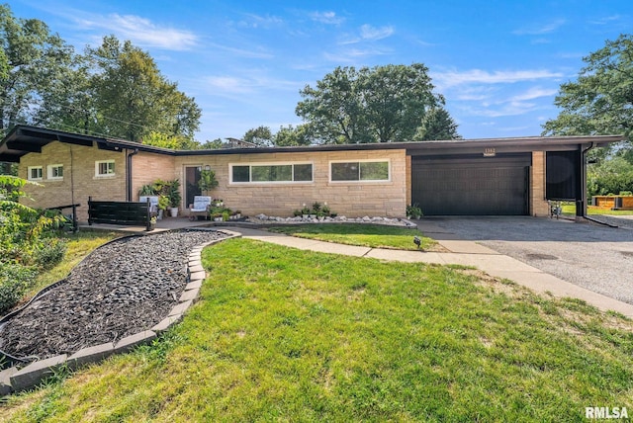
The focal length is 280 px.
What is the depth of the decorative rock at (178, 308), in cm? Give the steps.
Endpoints: (167, 315), (191, 303)
Actual size ≈ 29.8 cm
Apparent size = √((191 - 167)² + (315 - 303)²) = 27 px
Depth = focal length × actual size / apparent size = 280 × 29.8 / 27 = 309.0 cm
